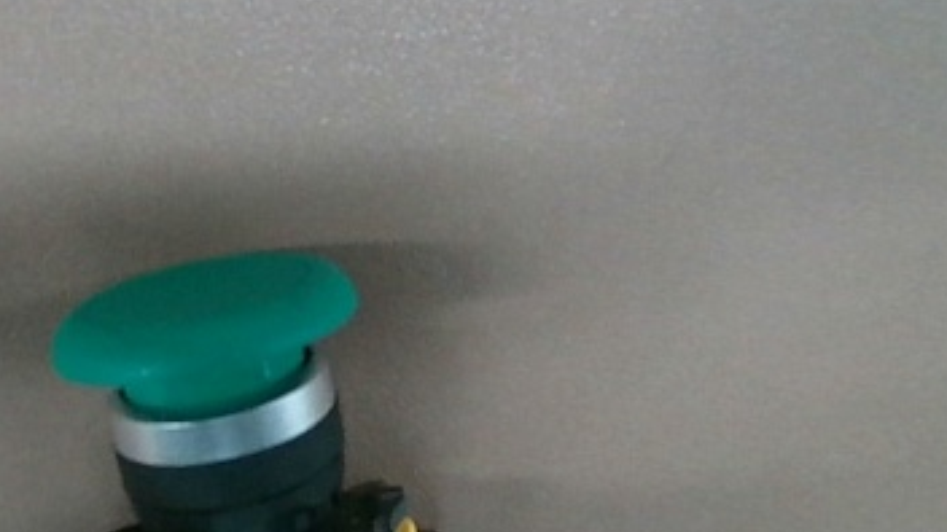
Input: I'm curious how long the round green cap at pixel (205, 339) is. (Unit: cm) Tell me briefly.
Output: Taking its longest dimension, the round green cap at pixel (205, 339) measures about 3.8 cm.
